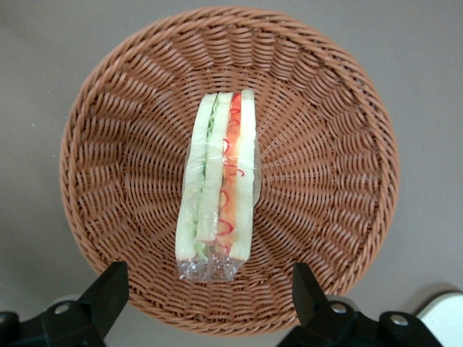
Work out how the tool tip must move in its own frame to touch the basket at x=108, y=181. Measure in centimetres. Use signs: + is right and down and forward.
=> (-11.0, -2.9, 11.9)
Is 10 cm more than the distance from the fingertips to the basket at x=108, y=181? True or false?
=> false
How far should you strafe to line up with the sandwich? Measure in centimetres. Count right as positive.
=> 0.2
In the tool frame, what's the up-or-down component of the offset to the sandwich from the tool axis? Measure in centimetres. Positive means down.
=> -4.2
